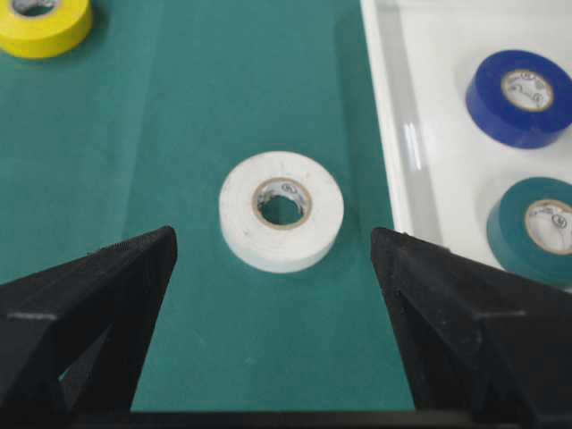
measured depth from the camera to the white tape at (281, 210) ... 14 inches
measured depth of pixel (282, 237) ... 13 inches
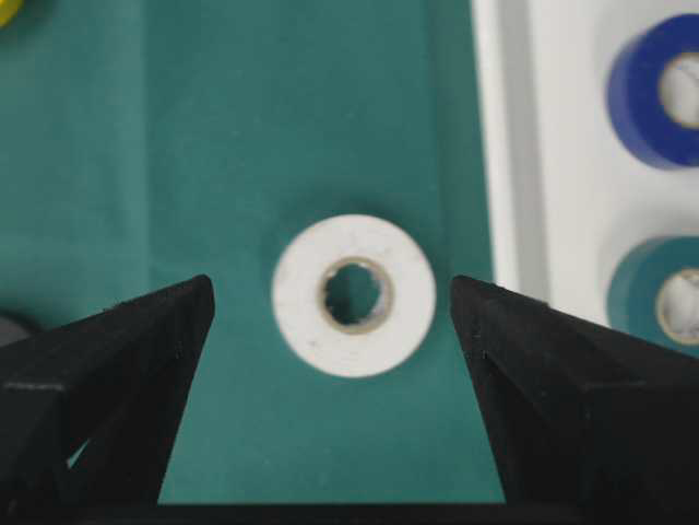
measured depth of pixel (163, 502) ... 13 inches
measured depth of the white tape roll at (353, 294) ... 13 inches
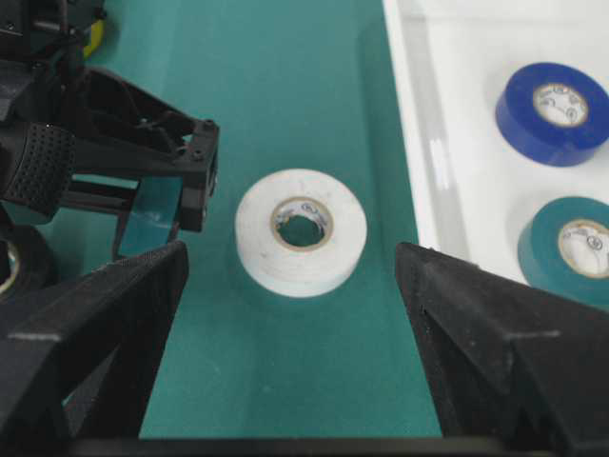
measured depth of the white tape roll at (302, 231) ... 14 inches
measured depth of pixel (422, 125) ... 16 inches
